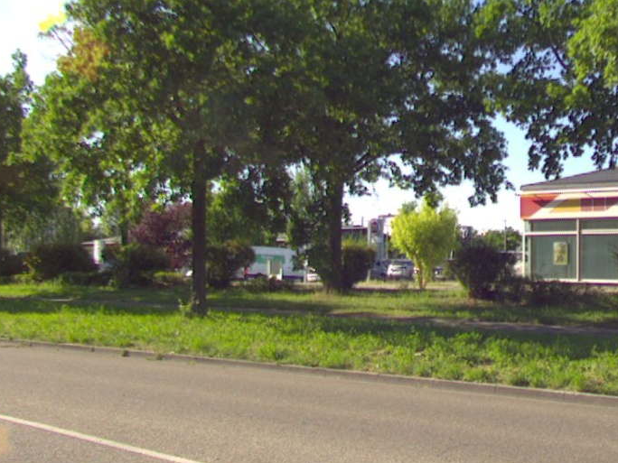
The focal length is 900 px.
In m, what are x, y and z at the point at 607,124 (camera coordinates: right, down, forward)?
(6.43, -2.26, 18.81)

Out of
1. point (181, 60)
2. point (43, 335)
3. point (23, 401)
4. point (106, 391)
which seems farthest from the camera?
point (43, 335)

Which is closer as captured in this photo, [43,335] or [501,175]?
[43,335]

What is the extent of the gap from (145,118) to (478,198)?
12721 millimetres

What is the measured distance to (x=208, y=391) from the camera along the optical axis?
39.3 ft

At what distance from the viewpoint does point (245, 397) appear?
1129cm

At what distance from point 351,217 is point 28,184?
3244 cm

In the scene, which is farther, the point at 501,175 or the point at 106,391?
the point at 501,175

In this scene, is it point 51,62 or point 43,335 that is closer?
point 43,335

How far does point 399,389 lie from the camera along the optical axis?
12.1m

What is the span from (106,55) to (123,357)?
5.49 m

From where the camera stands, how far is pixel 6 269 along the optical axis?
4961 centimetres

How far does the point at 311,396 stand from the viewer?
11.4 m

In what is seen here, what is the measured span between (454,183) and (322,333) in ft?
35.2

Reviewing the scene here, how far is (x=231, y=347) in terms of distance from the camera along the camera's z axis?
16.0m

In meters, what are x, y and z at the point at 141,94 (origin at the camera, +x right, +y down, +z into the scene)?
(-3.10, -2.51, 17.54)

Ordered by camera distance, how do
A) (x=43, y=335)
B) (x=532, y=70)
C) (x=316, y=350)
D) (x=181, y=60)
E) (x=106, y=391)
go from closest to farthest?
(x=106, y=391), (x=316, y=350), (x=181, y=60), (x=43, y=335), (x=532, y=70)

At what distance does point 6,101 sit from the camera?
29.2 meters

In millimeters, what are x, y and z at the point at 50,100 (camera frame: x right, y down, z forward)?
(-5561, -2773, 20593)

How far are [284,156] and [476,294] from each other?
10342 millimetres

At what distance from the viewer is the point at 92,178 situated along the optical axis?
20.0m

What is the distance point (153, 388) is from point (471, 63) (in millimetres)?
18524

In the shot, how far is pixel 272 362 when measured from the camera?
1474cm
